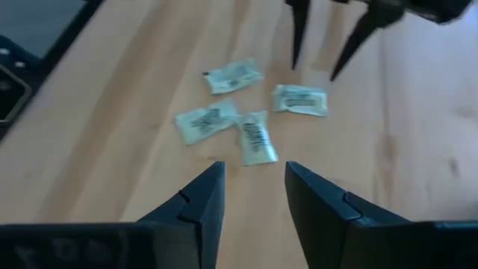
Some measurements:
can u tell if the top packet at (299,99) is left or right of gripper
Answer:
right
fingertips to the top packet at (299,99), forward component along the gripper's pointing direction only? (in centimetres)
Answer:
17.0
